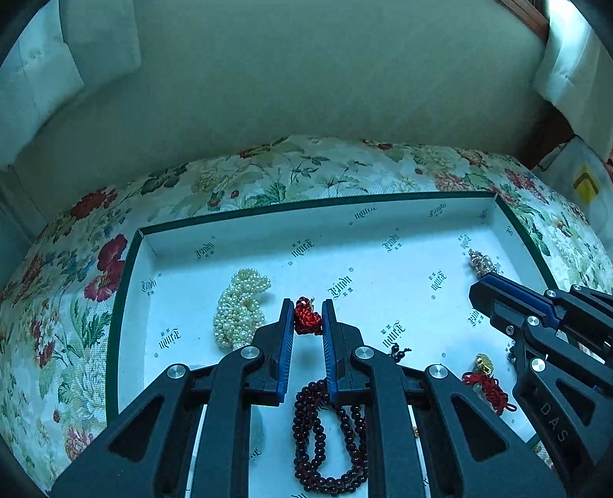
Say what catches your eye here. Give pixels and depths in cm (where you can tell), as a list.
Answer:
- white pearl strand [239, 307]
- white printed tray [250, 249]: 17.9 cm
- dark red bead necklace [327, 436]
- plain padded backrest [308, 74]: 28.2 cm

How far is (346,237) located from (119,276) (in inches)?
8.47

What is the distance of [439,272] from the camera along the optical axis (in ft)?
0.55

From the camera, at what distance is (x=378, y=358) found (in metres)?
0.07

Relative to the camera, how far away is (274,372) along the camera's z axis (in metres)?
0.07

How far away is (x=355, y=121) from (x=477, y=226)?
26.3 cm

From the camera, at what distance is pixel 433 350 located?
132mm

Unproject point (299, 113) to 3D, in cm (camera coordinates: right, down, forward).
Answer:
(-1.1, -20.9, 32.8)

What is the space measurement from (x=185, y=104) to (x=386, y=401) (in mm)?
385

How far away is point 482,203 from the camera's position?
188mm

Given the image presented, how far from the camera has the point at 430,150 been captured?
1.063 ft

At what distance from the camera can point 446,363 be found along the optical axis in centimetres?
12.6

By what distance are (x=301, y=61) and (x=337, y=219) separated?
259mm

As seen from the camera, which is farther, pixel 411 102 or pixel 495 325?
pixel 411 102

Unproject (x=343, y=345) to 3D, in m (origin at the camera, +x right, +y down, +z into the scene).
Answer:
(0.014, 0.037, 0.087)

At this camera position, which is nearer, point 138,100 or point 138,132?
point 138,100

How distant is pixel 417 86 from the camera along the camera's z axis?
311 millimetres

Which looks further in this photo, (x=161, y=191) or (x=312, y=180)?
(x=161, y=191)
